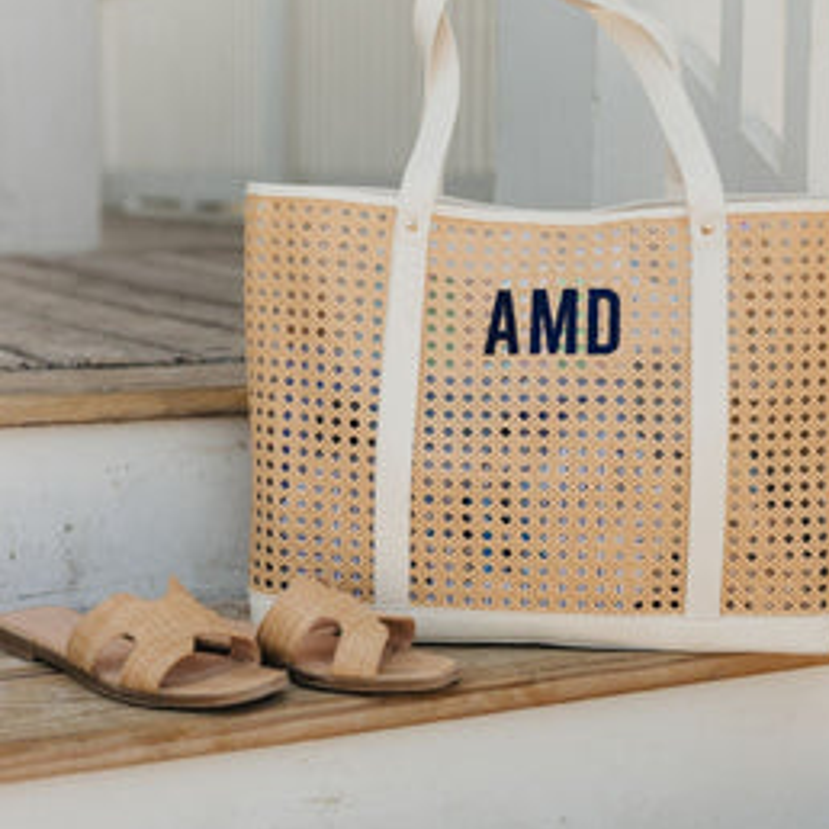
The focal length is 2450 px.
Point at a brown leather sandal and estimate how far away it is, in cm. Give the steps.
Location: (348, 644)
Endpoints: (265, 615), (454, 679)
Size in pixels = sqrt((454 - 265)**2 + (679 - 615)**2) = 200 px
Physical size ~ 14.7 cm
Depth = focal length * physical size / size in pixels = 2450 * 14.7 / 200 = 180.1 cm
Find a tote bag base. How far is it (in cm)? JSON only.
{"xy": [615, 628], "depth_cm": 187.1}
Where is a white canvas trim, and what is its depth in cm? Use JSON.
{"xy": [563, 216], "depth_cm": 185.4}
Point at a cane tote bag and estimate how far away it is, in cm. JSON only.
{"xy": [554, 383], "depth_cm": 184.6}
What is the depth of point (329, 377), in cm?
186.3
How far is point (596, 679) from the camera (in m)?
1.828
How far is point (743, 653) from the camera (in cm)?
189.4
